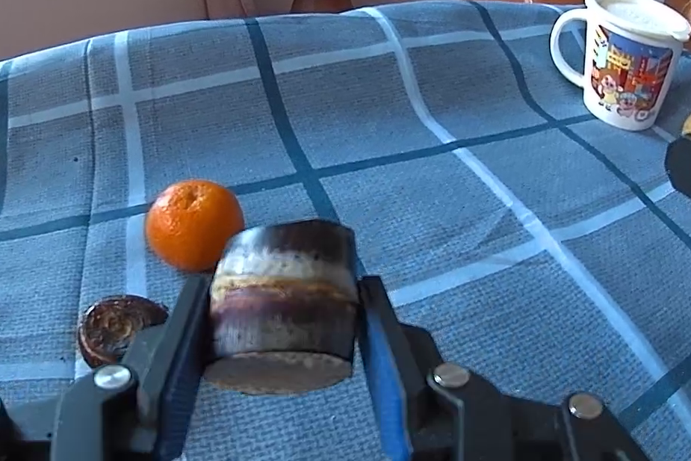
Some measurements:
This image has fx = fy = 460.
How far should the jaws open to grab the dark sugarcane chunk? Tell me briefly.
=> Looks like 1.4 inches.
Where along the depth axis is the checked desk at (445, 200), counting from the camera? Tell me briefly.
=> 9.7 inches or so.
Depth to the dark sugarcane chunk, please. Answer in a sentence.
=> I'd estimate 3.8 inches.
From the dark sugarcane chunk at (283, 305), how far is the tangerine at (195, 223)? Answer in a sentence.
=> I'd say 4.5 inches.
